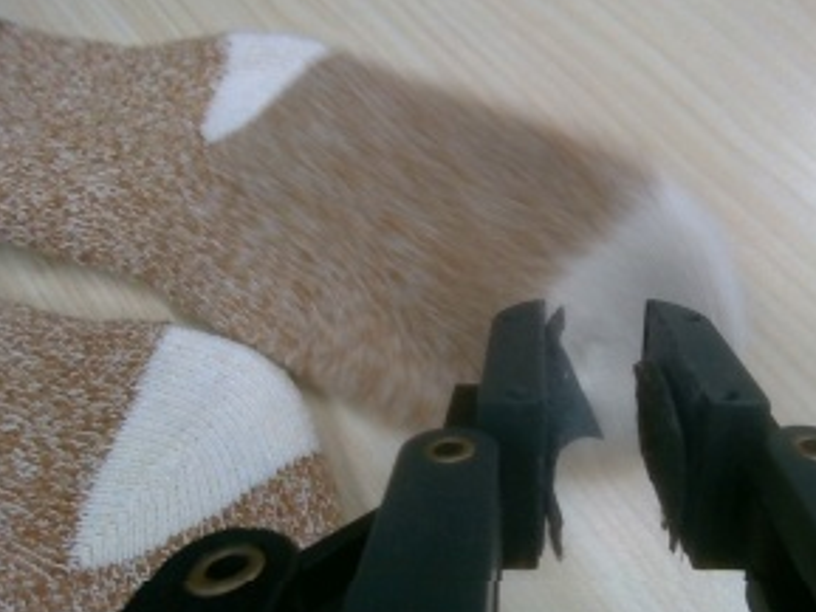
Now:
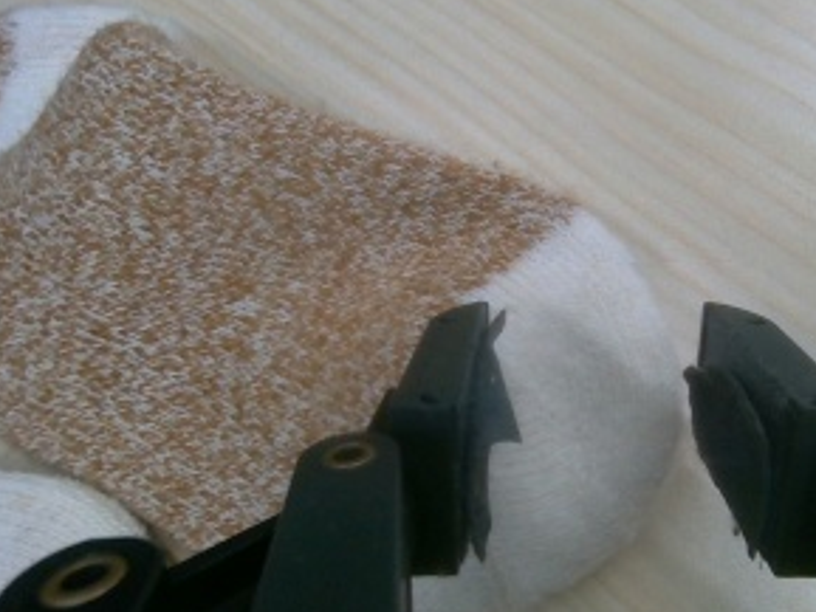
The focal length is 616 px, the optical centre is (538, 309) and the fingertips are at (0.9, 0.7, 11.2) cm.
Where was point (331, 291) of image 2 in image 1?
[456, 238]
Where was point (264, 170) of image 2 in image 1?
[414, 143]
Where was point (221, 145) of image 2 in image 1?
[388, 124]
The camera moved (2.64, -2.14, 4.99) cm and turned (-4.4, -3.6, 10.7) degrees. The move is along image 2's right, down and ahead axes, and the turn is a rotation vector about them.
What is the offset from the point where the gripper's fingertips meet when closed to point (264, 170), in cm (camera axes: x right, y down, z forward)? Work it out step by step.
Same point in image 1: (414, 143)
Lens distortion: small
With the camera's turn undone = (414, 143) rotated by (4.4, 3.6, -10.7) degrees = (418, 117)
Parallax in x = 418 - 264 = 154 px
Pixels from centre = 418 - 538 = -120 px
Depth = (focal length · move right - pixels from centre · move ahead) / parallax = (616 · 2.64 - (-120) · 4.99) / 154 = (1626.24 - (-598.8)) / 154 = 2225.04 / 154 = 14.4 cm
Right of the camera = (x - centre x) · depth / focal length = (264 - 538) · 14.4 / 616 = -6.4 cm
Down from the camera = (y - centre y) · depth / focal length = (170 - 309) · 14.4 / 616 = -3.2 cm
From the fingertips = (right, down, depth) - fingertips = (-6.4, -3.2, 14.4) - (0.9, 0.7, 11.2) = (-7.3, -3.9, 3.2) cm
Between the fingers? no
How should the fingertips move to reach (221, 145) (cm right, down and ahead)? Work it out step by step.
Same point in image 1: (388, 124)
Lens distortion: small
With the camera's turn undone = (388, 124) rotated by (4.4, 3.6, -10.7) degrees = (389, 103)
Parallax in x = 389 - 221 = 168 px
Pixels from centre = 389 - 538 = -149 px
Depth = (focal length · move right - pixels from centre · move ahead) / parallax = (616 · 2.64 - (-149) · 4.99) / 168 = (1626.24 - (-743.51)) / 168 = 2369.75 / 168 = 14.1 cm
Right of the camera = (x - centre x) · depth / focal length = (221 - 538) · 14.1 / 616 = -7.3 cm
Down from the camera = (y - centre y) · depth / focal length = (145 - 309) · 14.1 / 616 = -3.8 cm
From the fingertips = (right, down, depth) - fingertips = (-7.3, -3.8, 14.1) - (0.9, 0.7, 11.2) = (-8.2, -4.5, 2.9) cm
Between the fingers? no
